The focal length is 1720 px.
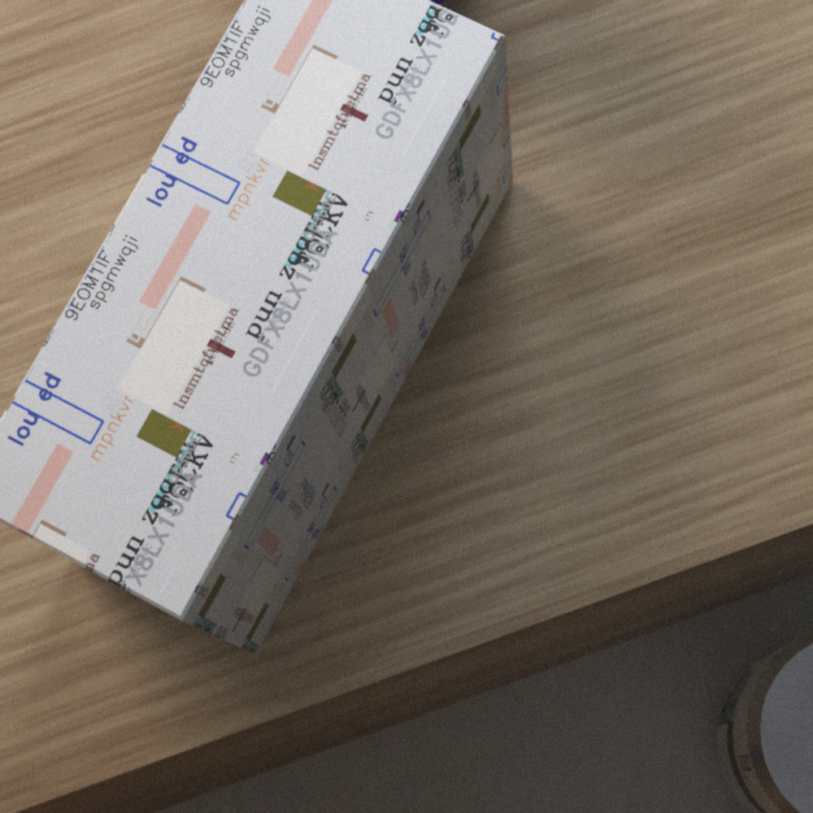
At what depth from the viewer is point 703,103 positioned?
0.51 meters

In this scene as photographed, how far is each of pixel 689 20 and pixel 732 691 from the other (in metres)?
0.27

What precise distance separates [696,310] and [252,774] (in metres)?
0.28

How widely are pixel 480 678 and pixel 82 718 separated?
16.9 cm

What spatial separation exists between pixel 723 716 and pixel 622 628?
0.256 feet

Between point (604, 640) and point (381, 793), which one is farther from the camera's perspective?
point (381, 793)

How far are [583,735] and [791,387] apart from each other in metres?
0.24

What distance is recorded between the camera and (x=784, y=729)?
1.859 ft

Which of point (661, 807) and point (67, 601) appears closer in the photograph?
point (67, 601)

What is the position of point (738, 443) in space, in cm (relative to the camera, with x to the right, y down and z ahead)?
(9.3, 1.0, 48.3)

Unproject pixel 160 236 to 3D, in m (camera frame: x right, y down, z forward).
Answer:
(-0.058, -0.040, 0.402)

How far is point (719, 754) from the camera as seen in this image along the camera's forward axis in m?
0.66

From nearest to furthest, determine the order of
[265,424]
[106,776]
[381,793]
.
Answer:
[265,424] → [106,776] → [381,793]

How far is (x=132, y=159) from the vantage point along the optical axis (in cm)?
51.6

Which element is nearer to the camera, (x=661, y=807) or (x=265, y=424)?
(x=265, y=424)

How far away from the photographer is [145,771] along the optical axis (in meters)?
0.50

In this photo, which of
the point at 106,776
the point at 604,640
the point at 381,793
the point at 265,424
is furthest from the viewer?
the point at 381,793

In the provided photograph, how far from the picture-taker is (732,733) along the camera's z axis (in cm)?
61.5

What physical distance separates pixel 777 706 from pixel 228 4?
28.7 centimetres

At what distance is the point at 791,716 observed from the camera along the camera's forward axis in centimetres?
56.7

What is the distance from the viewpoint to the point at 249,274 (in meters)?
0.40

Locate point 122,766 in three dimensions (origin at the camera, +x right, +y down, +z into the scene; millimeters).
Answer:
(-79, 100, 477)

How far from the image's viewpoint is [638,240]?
1.634 ft
